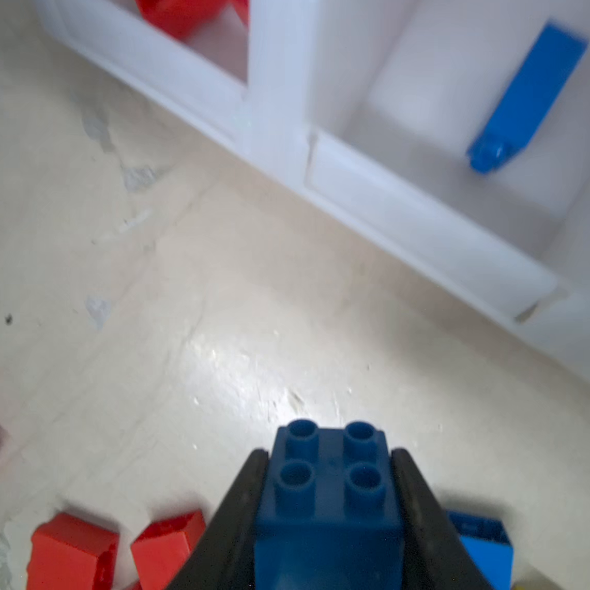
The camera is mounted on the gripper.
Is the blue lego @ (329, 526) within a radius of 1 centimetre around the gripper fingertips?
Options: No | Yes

No

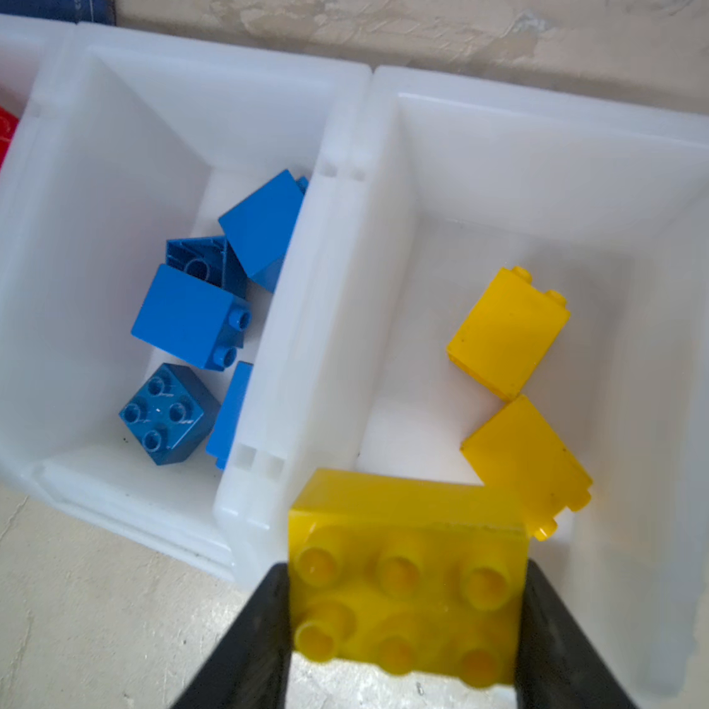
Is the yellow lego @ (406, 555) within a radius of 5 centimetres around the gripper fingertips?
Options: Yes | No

Yes

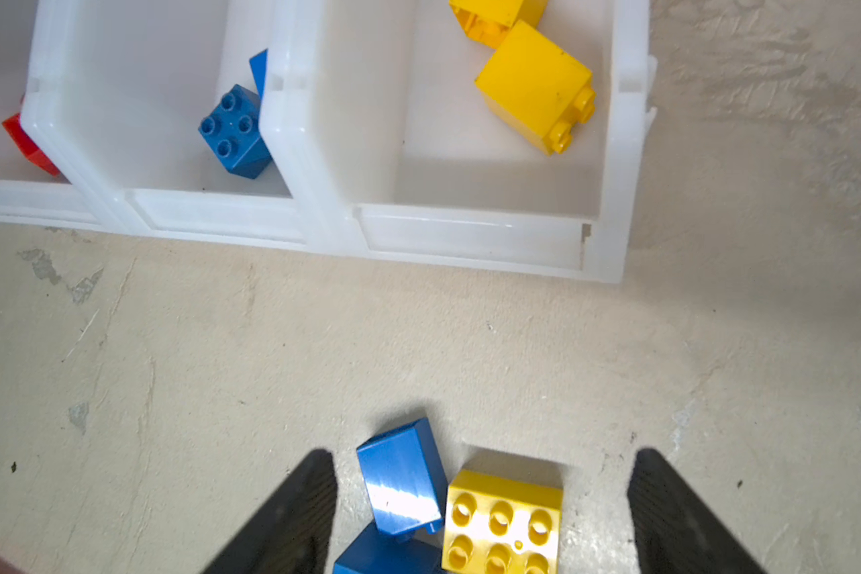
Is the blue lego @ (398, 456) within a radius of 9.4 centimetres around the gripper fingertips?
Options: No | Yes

No

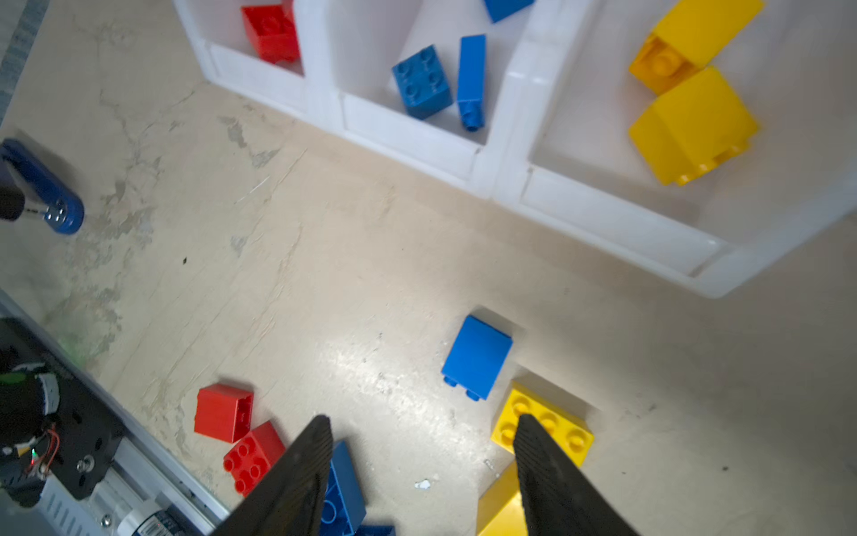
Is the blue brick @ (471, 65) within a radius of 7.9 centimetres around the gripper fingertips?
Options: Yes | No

No

